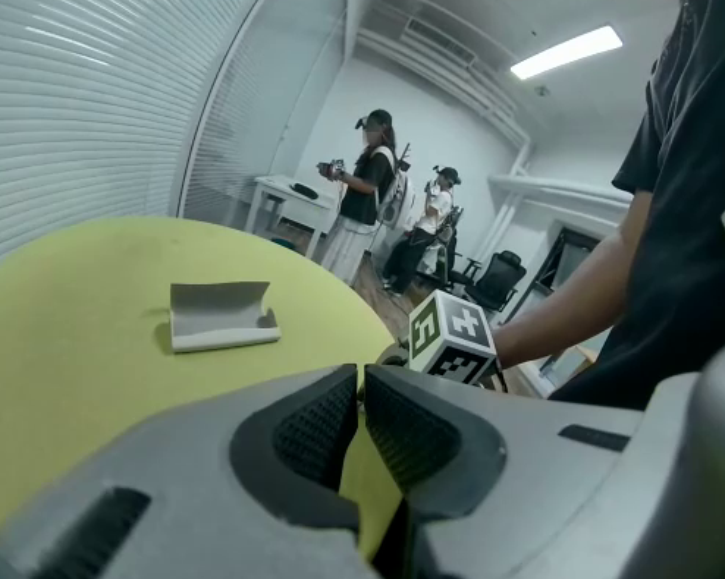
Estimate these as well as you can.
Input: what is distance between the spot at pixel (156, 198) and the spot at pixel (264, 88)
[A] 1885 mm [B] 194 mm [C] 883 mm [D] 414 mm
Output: C
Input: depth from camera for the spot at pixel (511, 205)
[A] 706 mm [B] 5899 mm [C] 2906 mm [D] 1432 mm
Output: C
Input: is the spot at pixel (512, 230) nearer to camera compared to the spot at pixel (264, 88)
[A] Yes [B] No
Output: B
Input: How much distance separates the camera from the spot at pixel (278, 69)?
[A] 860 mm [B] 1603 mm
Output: A
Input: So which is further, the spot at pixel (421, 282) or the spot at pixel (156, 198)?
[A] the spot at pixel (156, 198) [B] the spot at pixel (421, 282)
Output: B
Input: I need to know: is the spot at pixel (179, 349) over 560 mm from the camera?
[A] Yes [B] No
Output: B
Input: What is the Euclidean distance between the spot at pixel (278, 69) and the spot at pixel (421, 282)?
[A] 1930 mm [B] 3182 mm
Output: B
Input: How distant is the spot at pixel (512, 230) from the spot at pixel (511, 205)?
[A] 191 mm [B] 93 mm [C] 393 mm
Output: C
